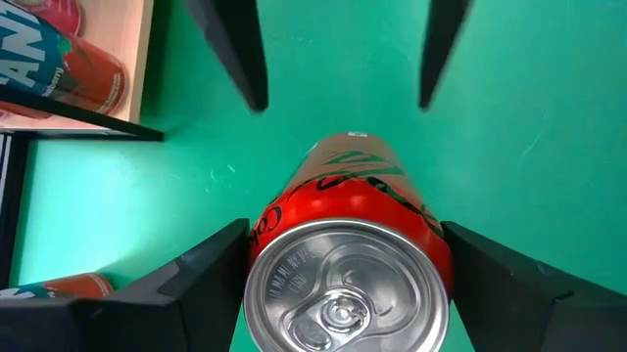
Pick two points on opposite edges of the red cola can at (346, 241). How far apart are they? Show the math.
Physical size ≈ 5.0 cm
Endpoints: (251, 241), (444, 241)
Size in pixels = 444 − 251 = 193 px
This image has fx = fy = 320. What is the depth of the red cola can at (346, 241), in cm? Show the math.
Depth = focal length × physical size / size in pixels = 320 × 5.0 / 193 = 8.3 cm
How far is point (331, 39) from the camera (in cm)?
29.3
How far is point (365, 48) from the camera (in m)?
0.28
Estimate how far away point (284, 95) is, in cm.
29.9
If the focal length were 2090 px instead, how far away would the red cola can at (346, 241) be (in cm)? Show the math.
Depth = focal length × physical size / size in pixels = 2090 × 5.0 / 193 = 54.1 cm
